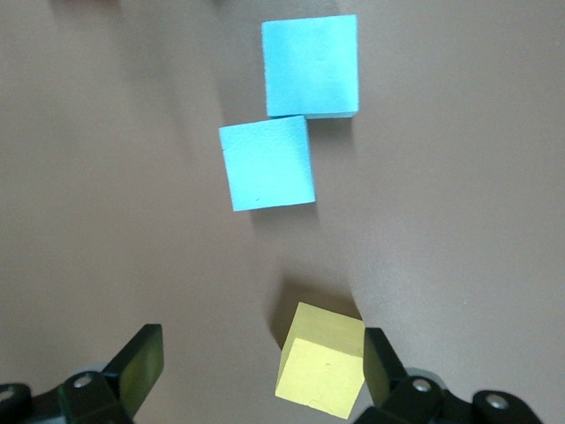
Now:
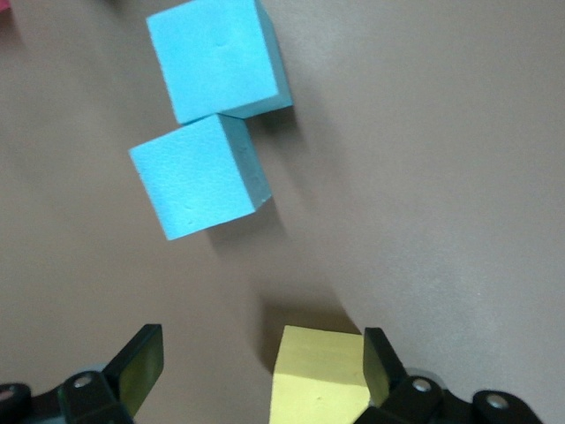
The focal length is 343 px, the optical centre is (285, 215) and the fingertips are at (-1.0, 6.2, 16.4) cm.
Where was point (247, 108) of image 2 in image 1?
[326, 115]
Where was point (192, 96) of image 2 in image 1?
[287, 96]
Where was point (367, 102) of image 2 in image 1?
[413, 128]
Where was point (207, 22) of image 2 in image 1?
[313, 38]
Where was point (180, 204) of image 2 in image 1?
[252, 183]
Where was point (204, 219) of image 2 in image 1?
[269, 199]
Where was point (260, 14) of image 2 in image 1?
[357, 40]
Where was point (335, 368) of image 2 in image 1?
[343, 342]
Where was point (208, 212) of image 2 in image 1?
[275, 194]
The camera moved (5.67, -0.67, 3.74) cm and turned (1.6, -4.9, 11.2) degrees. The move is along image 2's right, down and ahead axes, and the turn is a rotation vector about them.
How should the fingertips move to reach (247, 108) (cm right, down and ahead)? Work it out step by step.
Same point in image 1: (326, 115)
Lens distortion: small
Corrected for the turn = (326, 115) rotated by (-1.6, 4.9, -11.2) degrees = (336, 115)
Shift in x = 336 - 247 = 89 px
Pixels from centre = 336 - 285 = 51 px
Depth = (focal length × move right - pixels from centre × move ahead) / shift = (343 × 5.67 - 51 × 3.74) / 89 = (1944.81 - 190.74) / 89 = 1754.07 / 89 = 19.7 cm
Right of the camera = (x - centre x) × depth / focal length = (247 - 285) × 19.7 / 343 = -2.2 cm
Down from the camera = (y - centre y) × depth / focal length = (108 - 215) × 19.7 / 343 = -6.1 cm
Offset = (right, down, depth) - fingertips = (-2.2, -6.1, 19.7) - (-1.0, 6.2, 16.4) = (-1.2, -12.3, 3.3) cm
Between the fingers? no
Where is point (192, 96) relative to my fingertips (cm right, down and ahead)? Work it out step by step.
Same point in image 1: (287, 96)
Lens distortion: small
Corrected for the turn = (287, 96) rotated by (-1.6, 4.9, -11.2) degrees = (294, 105)
Shift in x = 294 - 192 = 102 px
Pixels from centre = 294 - 285 = 9 px
Depth = (focal length × move right - pixels from centre × move ahead) / shift = (343 × 5.67 - 9 × 3.74) / 102 = (1944.81 - 33.66) / 102 = 1911.15 / 102 = 18.7 cm
Right of the camera = (x - centre x) × depth / focal length = (192 - 285) × 18.7 / 343 = -5.1 cm
Down from the camera = (y - centre y) × depth / focal length = (96 - 215) × 18.7 / 343 = -6.5 cm
Offset = (right, down, depth) - fingertips = (-5.1, -6.5, 18.7) - (-1.0, 6.2, 16.4) = (-4.1, -12.7, 2.3) cm
Between the fingers? no
